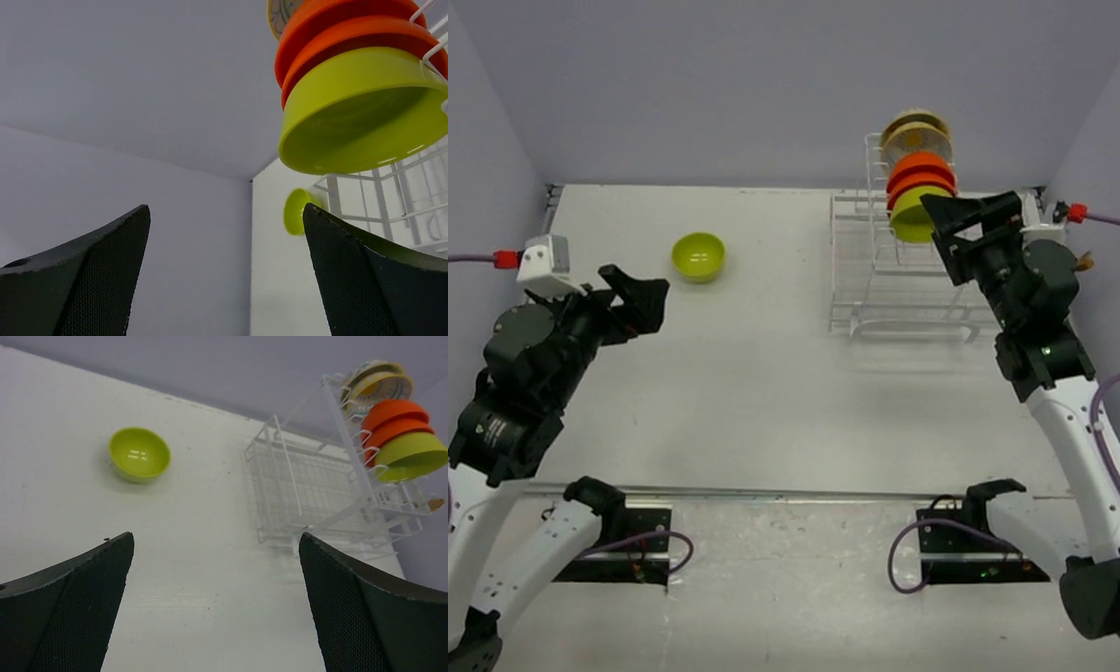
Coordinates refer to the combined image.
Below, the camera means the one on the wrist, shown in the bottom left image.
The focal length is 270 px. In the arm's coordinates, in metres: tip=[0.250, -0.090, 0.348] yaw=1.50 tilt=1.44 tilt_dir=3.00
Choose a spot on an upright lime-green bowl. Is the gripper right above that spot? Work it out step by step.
Upright lime-green bowl: pixel (139, 453)
Going straight down, the gripper lands at: (120, 635)
Offset right in the picture ≈ -0.034 m (as if seen from straight overhead; perspective puts the point's pixel right of the landing spot)
Offset up in the picture ≈ 0.319 m
Picture right, in the arm's axes = (cos(yaw), sin(yaw)) = (cos(1.50), sin(1.50)) = (0.071, 0.997)
Picture up, in the arm's axes = (-sin(yaw), cos(yaw)) = (-0.997, 0.071)
Move = offset right · picture right + offset up · picture up = -0.034 · (0.071, 0.997) + 0.319 · (-0.997, 0.071) = (-0.320, -0.011) m
New position = tip + move = (0.250, -0.090) + (-0.320, -0.011) = (-0.070, -0.101) m
Distance to move = √((-0.320)² + (-0.011)²) = 0.320 m
Lined up (within 0.02 m)? 0.320 ≥ 0.02, so no
